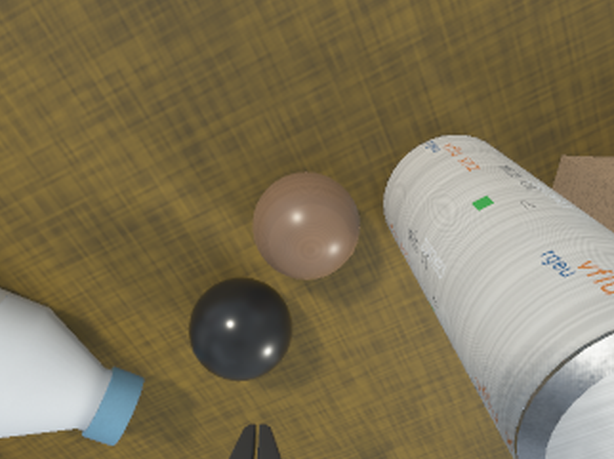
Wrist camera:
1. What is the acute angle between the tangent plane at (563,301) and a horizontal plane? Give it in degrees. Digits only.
90
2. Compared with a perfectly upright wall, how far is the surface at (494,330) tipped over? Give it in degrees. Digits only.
0
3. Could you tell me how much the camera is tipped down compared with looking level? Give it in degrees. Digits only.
65
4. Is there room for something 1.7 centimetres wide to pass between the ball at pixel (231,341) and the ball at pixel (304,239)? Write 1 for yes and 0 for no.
0
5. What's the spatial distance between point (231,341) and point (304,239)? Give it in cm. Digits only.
5.0
